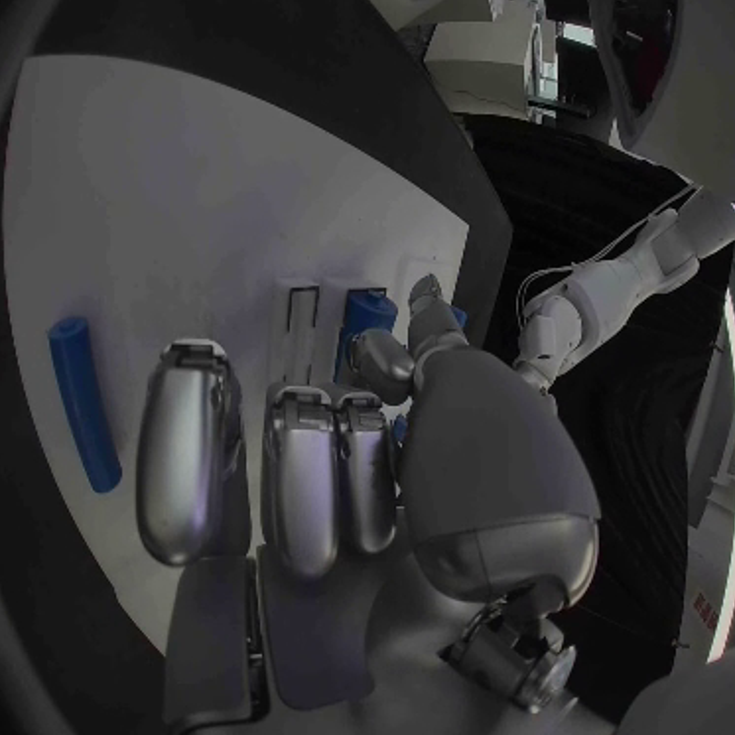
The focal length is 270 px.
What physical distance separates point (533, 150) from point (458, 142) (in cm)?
130.2

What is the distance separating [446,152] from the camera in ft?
0.72

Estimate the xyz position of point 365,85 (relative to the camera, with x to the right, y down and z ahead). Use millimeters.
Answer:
(-4, -134, 123)

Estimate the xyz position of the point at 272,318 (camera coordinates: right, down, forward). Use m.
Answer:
(-0.049, -0.020, 0.132)

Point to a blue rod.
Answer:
(85,402)

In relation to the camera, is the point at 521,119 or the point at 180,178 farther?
the point at 521,119

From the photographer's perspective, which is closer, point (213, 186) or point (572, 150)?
point (213, 186)

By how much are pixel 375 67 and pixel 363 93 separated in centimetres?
1.9

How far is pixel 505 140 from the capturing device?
3.566ft

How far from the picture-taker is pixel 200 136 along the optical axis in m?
0.07

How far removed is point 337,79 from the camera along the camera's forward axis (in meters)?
0.11

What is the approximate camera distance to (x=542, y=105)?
3.055 feet

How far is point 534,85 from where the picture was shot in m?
1.05

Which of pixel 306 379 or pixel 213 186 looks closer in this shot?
pixel 213 186

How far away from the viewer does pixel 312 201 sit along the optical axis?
126 mm

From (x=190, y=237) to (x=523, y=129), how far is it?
1608 mm

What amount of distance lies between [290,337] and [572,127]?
1738 mm

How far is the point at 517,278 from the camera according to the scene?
1136 millimetres
